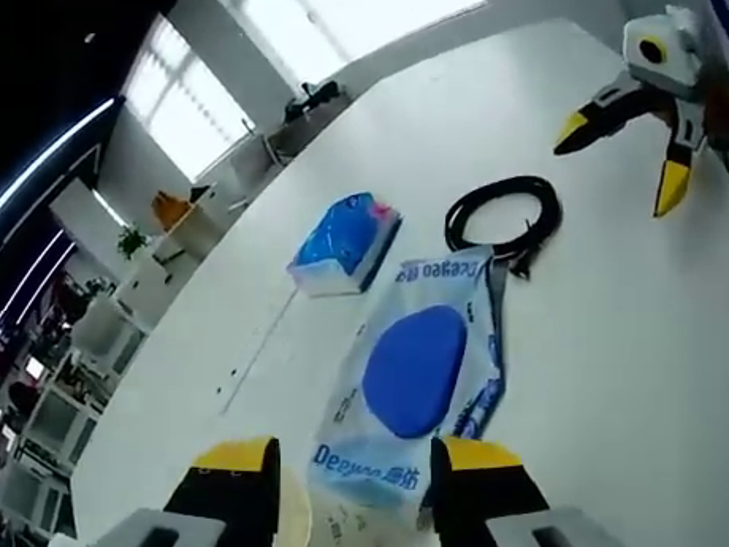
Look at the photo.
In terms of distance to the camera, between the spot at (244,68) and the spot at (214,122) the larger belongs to the spot at (214,122).
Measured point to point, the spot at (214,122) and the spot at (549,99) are 3.7 m apart.
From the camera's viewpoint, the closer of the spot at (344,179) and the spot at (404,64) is the spot at (344,179).
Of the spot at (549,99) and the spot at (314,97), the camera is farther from the spot at (314,97).
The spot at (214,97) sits 3.0 m from the camera.
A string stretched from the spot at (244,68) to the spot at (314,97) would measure 1.0 m.
